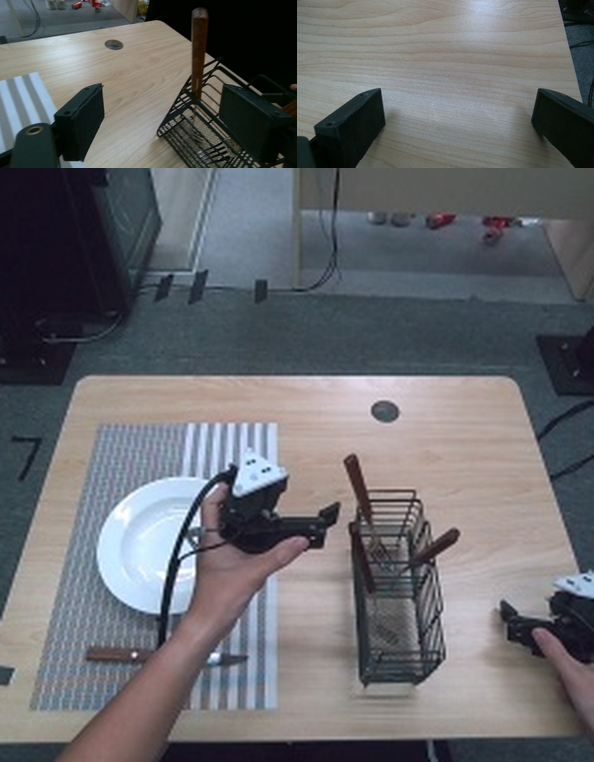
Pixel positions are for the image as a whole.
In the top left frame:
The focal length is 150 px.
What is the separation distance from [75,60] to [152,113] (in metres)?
0.21

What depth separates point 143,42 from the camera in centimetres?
44.9

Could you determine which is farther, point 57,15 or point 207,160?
point 57,15

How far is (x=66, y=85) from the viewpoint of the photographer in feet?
0.94

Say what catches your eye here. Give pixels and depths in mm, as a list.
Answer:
- wooden-handled utensil (199, 49): 117 mm

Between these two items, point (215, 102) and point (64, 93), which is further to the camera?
point (215, 102)

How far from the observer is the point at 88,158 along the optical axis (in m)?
0.21

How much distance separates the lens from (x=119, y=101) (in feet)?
0.95

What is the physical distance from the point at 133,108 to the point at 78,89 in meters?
0.11

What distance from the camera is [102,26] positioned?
1.77 m

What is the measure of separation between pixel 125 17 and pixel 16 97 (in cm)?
201.4

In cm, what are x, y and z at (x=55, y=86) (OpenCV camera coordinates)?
(-17.2, 0.4, 28.0)

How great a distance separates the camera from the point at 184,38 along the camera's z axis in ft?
1.70

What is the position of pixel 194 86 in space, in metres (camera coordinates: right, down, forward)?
(0.043, 0.002, 0.144)

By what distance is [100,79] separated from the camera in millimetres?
315

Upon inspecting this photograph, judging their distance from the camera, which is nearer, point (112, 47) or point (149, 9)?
point (112, 47)

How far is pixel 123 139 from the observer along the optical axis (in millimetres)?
240

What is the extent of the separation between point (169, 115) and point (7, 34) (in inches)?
69.37
